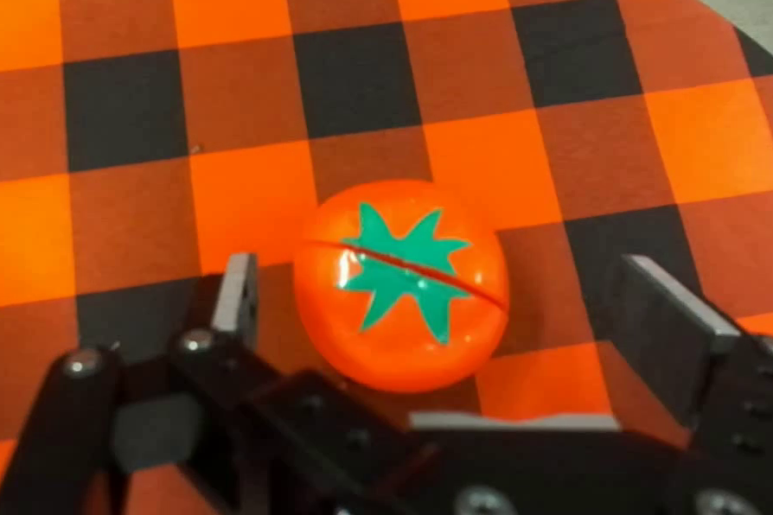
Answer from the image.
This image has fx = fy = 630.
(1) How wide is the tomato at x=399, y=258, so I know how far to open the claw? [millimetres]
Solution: About 57 millimetres.
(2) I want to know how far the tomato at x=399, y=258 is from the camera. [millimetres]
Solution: About 166 millimetres.
